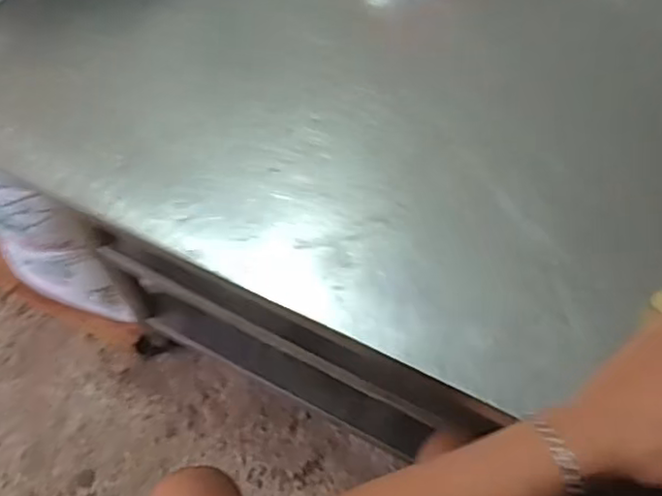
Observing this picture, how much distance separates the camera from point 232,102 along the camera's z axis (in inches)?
24.83

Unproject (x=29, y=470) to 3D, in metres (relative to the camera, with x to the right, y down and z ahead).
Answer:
(-0.554, 0.406, 1.204)

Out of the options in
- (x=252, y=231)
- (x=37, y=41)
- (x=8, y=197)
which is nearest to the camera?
(x=252, y=231)

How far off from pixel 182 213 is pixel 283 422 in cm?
77.2

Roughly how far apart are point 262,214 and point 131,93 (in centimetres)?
19.7

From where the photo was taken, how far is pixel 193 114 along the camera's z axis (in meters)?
0.625

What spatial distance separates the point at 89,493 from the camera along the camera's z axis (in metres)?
1.194

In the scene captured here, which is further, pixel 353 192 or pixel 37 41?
pixel 37 41

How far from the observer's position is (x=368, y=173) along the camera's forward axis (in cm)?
56.8

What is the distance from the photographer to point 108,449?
4.032 feet

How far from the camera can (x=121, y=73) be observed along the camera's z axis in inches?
25.28

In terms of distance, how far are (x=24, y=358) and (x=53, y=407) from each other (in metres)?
0.125

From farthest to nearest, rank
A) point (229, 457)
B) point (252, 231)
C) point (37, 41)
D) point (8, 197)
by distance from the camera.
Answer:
point (229, 457), point (8, 197), point (37, 41), point (252, 231)

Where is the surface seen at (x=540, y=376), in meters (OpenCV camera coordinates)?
(0.156, 0.095, 0.486)

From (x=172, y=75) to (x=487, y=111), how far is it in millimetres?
315

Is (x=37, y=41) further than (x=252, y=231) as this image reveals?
Yes

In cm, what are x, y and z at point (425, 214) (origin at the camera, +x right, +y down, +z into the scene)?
(7.9, -2.9, 54.2)

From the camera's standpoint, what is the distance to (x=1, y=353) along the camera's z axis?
1.305 metres

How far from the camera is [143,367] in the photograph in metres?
1.286

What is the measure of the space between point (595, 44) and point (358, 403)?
0.627 meters

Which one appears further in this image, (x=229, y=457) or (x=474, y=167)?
(x=229, y=457)

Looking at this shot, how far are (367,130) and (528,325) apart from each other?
227 millimetres

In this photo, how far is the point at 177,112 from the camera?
24.60 inches
